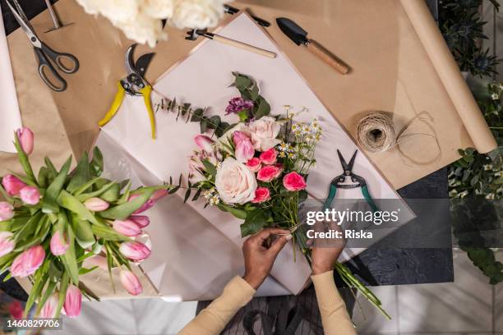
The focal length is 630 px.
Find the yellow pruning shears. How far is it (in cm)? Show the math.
Pixel: (133, 86)
Edge pixels: (105, 124), (136, 44)
Size in the image = √((136 − 105)² + (124 − 44)²) = 86 px
Real size ≈ 18.5 cm
Depth = focal length × real size / size in the image = 630 × 18.5 / 86 = 135.5 cm
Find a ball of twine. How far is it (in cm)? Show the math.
Pixel: (376, 132)
Edge pixels: (371, 152), (380, 112)
Size in the image = √((380 − 371)² + (152 − 112)²) = 41 px
Real size ≈ 8.6 cm
Depth = focal length × real size / size in the image = 630 × 8.6 / 41 = 132.1 cm
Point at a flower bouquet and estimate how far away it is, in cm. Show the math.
Pixel: (260, 168)
Edge pixels: (226, 109), (387, 316)
Size in the image = √((387 − 226)² + (316 − 109)²) = 262 px
Real size ≈ 52.8 cm
Depth = focal length × real size / size in the image = 630 × 52.8 / 262 = 127.0 cm
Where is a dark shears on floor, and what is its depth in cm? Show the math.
Pixel: (348, 183)
Edge pixels: (337, 149), (372, 210)
Size in the image = √((372 − 337)² + (210 − 149)²) = 70 px
Real size ≈ 15.3 cm
Depth = focal length × real size / size in the image = 630 × 15.3 / 70 = 137.7 cm
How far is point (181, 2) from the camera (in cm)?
105.5
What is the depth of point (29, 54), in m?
1.371
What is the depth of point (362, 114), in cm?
135.5
